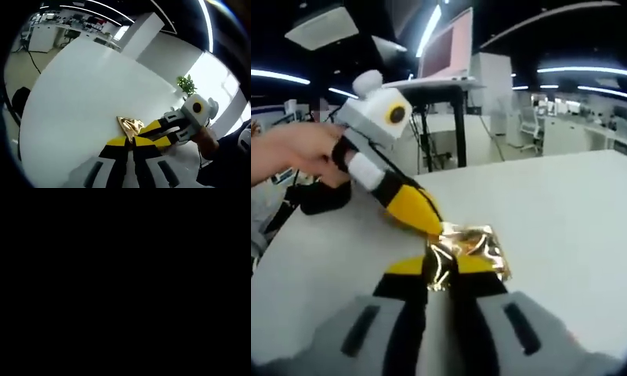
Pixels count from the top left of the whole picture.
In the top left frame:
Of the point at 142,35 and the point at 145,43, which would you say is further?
the point at 145,43

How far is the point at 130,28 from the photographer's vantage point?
89.20 inches

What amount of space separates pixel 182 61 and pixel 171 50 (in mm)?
637

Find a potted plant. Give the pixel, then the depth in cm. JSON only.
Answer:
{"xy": [187, 84], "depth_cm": 95.7}

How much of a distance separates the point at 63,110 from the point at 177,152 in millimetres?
283

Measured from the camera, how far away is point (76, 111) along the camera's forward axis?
0.112 metres

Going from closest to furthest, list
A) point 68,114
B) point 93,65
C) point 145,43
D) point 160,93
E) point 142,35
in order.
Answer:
point 68,114 → point 93,65 → point 160,93 → point 142,35 → point 145,43

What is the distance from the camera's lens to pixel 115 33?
171.42 inches

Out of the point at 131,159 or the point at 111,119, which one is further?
the point at 111,119

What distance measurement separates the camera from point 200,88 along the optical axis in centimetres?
181.1

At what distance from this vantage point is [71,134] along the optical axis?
82mm

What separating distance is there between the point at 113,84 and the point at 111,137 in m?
0.164

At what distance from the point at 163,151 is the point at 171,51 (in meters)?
3.351

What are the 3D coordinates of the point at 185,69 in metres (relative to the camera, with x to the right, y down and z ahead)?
(1.824, -0.949, 2.168)

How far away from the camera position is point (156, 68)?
2919mm

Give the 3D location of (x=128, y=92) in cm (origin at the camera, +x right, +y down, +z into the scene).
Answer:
(-0.2, -1.9, 26.0)

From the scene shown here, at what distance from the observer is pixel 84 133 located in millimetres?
96

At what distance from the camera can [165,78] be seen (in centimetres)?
268.1
